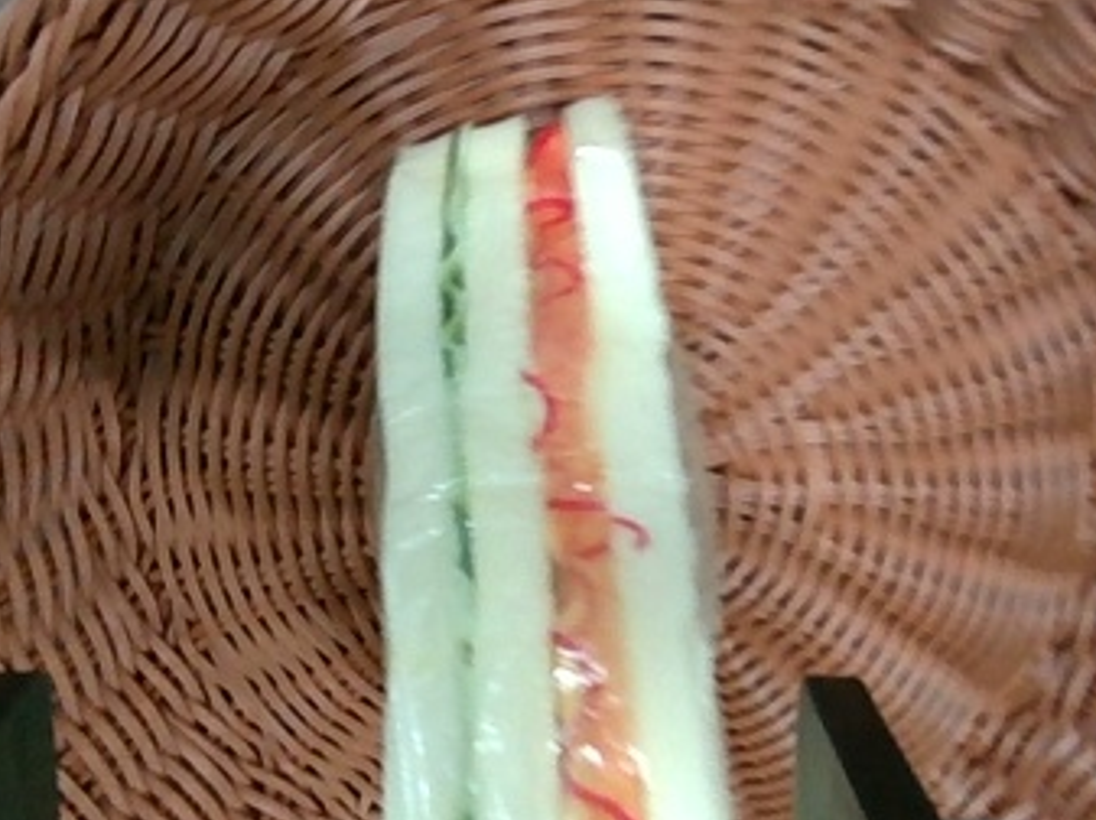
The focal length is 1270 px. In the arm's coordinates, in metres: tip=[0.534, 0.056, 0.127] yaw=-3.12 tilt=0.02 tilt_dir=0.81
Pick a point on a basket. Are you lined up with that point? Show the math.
Basket: at (134, 340)
Going straight down, the gripper lands at: (451, 600)
Error right in the picture ≈ -0.074 m
Error up in the picture ≈ 0.022 m
Picture right, in the arm's axes = (cos(yaw), sin(yaw)) = (cos(-3.12), sin(-3.12)) = (-1.000, -0.022)
Picture up, in the arm's axes = (-sin(yaw), cos(yaw)) = (0.022, -1.000)
Move = error right × picture right + error up × picture up = -0.074 × (-1.000, -0.022) + 0.022 × (0.022, -1.000) = (0.074, -0.020) m
Goal = tip + move = (0.534, 0.056) + (0.074, -0.020) = (0.608, 0.036) m
Distance to move = √(0.074² + (-0.020)²) = 0.077 m
Lined up (within 0.02 m)? 0.077 ≥ 0.02, so no
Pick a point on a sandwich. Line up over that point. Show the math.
Sandwich: at (554, 535)
Going straight down, the gripper lands at: (451, 600)
Error right in the picture ≈ 0.016 m
Error up in the picture ≈ 0.009 m
Picture right, in the arm's axes = (cos(yaw), sin(yaw)) = (cos(-3.12), sin(-3.12)) = (-1.000, -0.022)
Picture up, in the arm's axes = (-sin(yaw), cos(yaw)) = (0.022, -1.000)
Move = error right × picture right + error up × picture up = 0.016 × (-1.000, -0.022) + 0.009 × (0.022, -1.000) = (-0.016, -0.009) m
Goal = tip + move = (0.534, 0.056) + (-0.016, -0.009) = (0.518, 0.047) m
Distance to move = √((-0.016)² + (-0.009)²) = 0.018 m
Lined up before moving (within 0.02 m)? 0.018 < 0.02, so yes
